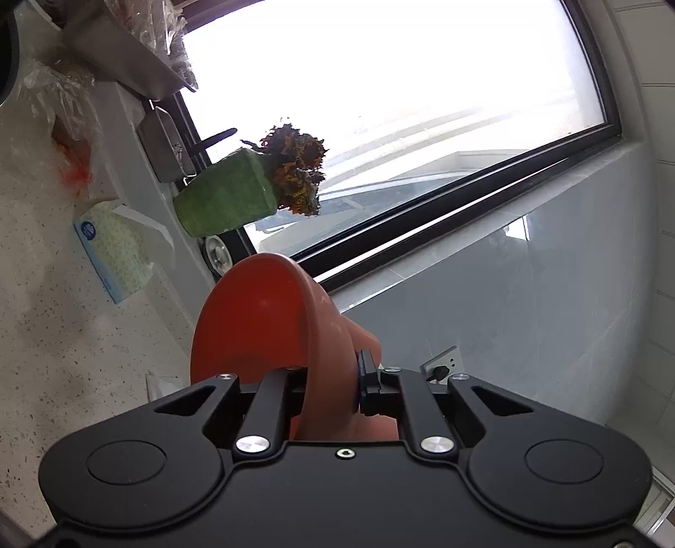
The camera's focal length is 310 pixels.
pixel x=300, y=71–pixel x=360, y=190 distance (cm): 32.6
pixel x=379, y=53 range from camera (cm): 63.9
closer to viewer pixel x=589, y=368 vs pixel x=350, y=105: pixel x=350, y=105
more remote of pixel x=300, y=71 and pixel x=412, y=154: pixel x=412, y=154
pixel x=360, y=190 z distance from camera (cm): 73.5
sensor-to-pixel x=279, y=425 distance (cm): 6.8
